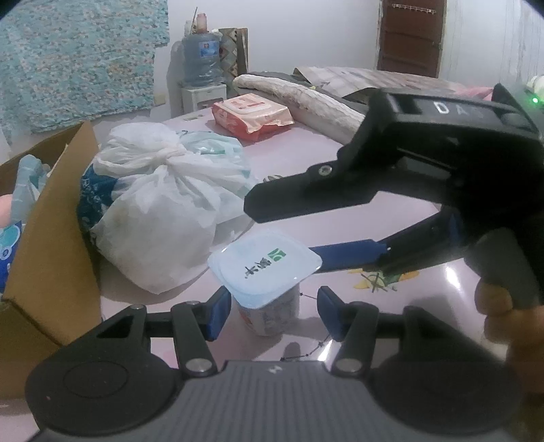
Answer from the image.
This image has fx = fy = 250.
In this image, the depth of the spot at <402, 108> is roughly 0.071 meters.
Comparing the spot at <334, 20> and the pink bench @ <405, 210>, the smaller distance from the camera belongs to the pink bench @ <405, 210>.
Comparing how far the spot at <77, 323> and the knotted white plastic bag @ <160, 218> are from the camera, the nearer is the spot at <77, 323>.
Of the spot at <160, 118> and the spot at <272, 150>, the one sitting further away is the spot at <160, 118>.
